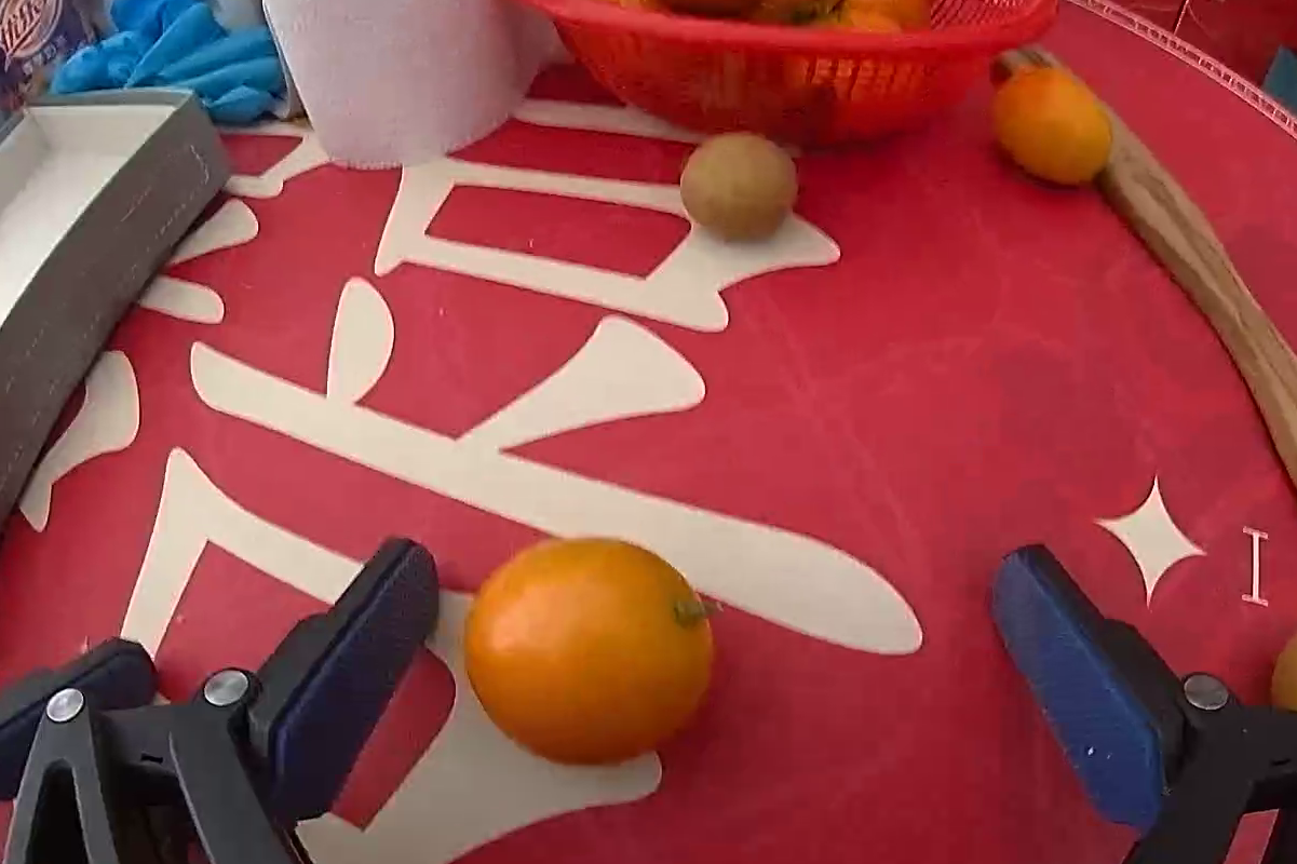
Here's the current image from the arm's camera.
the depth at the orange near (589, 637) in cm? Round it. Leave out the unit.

8

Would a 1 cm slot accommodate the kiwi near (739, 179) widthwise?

no

